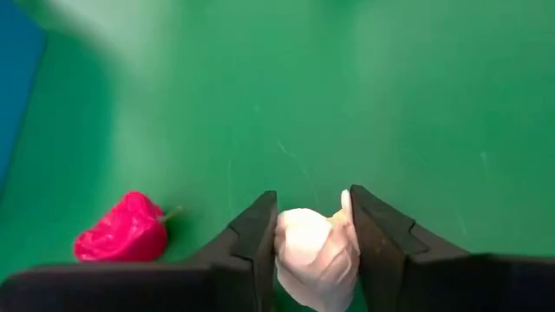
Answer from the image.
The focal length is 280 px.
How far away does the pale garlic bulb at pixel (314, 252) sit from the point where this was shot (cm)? 8.2 cm
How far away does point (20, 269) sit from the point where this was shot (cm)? 15.3 cm
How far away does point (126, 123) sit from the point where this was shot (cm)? 17.0 cm
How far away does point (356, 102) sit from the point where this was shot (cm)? 13.3 cm
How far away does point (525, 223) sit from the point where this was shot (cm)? 10.1 cm
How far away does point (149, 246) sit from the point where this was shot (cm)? 11.9 cm
